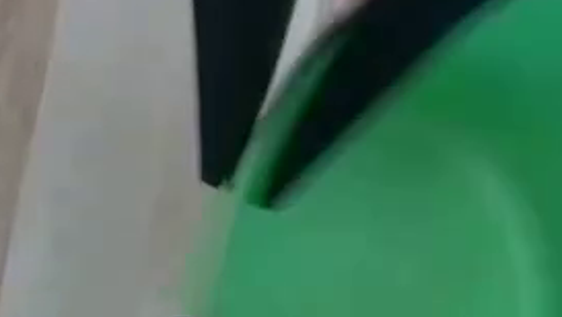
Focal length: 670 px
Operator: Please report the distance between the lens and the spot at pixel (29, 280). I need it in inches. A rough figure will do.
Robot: 8
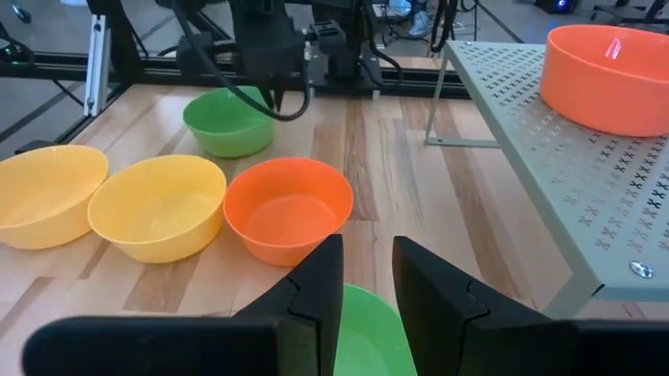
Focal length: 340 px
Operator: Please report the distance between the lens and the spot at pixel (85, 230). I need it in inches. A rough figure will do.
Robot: 13
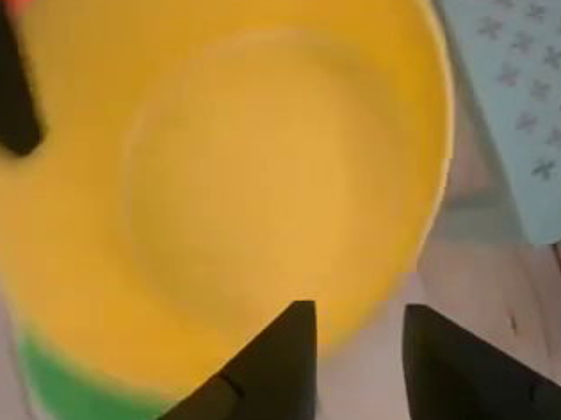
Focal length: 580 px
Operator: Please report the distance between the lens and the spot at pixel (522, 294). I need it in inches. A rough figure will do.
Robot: 12
